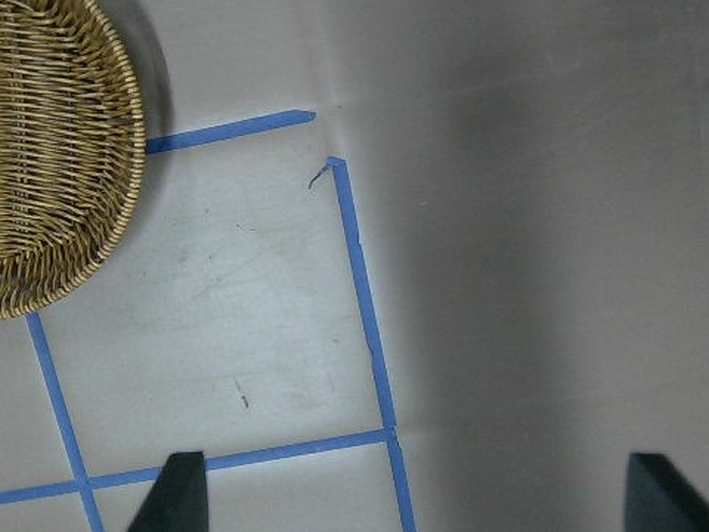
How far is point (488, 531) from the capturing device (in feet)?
1.761

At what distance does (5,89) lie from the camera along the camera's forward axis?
0.452 meters

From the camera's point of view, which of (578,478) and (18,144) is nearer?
(18,144)

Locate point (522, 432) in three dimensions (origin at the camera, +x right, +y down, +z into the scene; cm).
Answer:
(12.4, 12.3, 51.4)

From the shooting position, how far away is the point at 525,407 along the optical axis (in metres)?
0.509

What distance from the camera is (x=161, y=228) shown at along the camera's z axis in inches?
18.90

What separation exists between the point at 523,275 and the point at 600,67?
0.482 feet

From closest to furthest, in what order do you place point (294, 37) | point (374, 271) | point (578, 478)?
point (294, 37) < point (374, 271) < point (578, 478)

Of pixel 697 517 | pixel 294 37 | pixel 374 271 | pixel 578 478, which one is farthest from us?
pixel 578 478

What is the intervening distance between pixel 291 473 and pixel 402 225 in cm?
21.0

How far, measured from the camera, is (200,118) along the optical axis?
459mm

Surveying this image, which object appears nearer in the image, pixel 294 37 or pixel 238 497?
pixel 294 37

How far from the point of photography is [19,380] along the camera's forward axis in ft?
1.688

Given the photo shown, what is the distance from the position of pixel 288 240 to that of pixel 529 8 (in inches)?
8.63

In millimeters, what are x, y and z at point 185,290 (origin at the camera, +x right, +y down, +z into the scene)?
(-120, 17, 492)

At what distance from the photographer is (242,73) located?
0.450 meters

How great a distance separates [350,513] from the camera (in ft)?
1.761

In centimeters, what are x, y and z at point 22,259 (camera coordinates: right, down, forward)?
(-23.0, -0.5, 47.9)

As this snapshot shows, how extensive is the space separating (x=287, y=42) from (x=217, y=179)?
0.337ft

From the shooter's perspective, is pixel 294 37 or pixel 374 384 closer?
pixel 294 37

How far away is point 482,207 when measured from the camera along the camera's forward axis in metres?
0.470

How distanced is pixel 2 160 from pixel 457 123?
0.308 metres

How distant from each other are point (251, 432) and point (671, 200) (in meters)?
0.341
